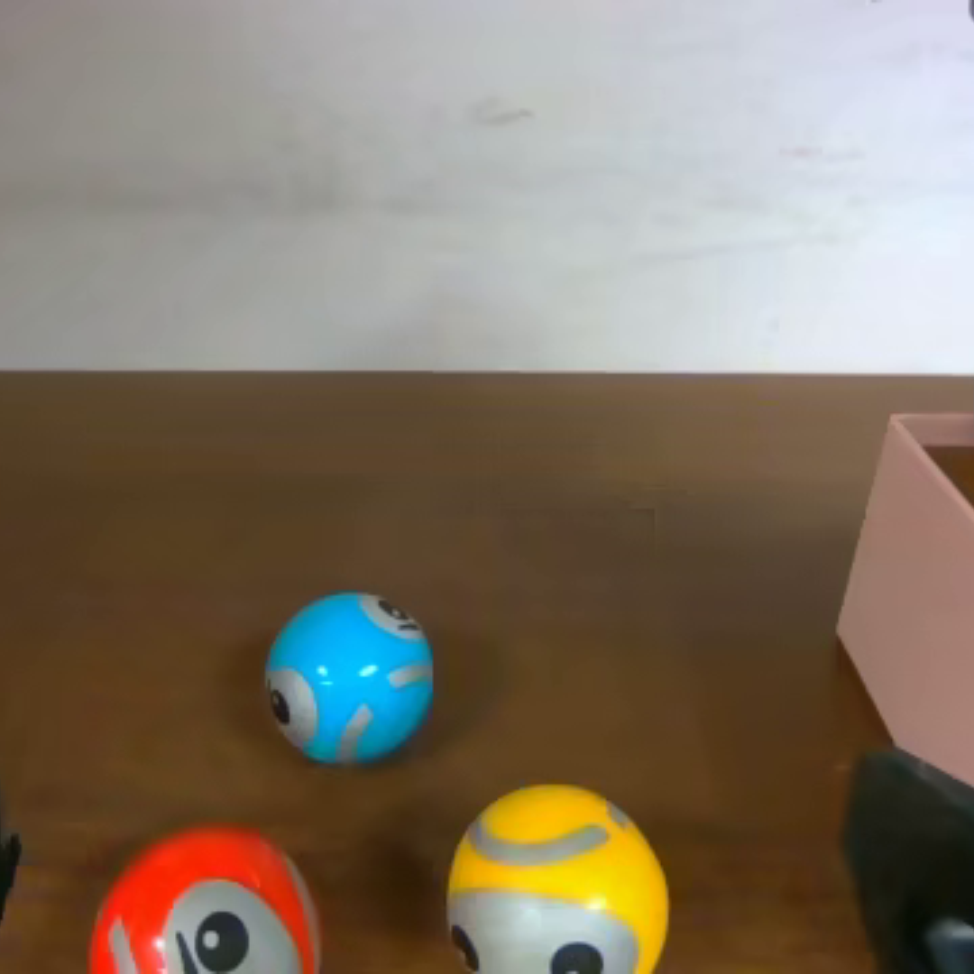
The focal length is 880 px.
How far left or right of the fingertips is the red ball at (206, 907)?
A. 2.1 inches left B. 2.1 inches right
A. 2.1 inches left

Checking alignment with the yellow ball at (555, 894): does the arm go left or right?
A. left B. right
B. right

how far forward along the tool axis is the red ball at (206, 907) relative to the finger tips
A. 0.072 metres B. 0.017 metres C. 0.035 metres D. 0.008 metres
A. 0.072 metres

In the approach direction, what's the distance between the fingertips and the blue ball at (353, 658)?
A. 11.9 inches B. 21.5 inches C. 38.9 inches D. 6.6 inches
D. 6.6 inches

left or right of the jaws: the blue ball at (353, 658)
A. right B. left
B. left

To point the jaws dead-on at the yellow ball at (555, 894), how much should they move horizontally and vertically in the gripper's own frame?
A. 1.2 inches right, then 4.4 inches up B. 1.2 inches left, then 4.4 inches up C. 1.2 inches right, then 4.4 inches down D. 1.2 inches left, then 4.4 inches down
C. 1.2 inches right, then 4.4 inches down

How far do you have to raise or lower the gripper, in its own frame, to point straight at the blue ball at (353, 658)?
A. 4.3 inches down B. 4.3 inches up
A. 4.3 inches down

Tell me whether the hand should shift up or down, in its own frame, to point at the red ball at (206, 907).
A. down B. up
A. down

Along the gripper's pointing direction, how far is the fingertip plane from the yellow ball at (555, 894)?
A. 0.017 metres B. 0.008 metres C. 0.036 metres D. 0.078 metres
D. 0.078 metres

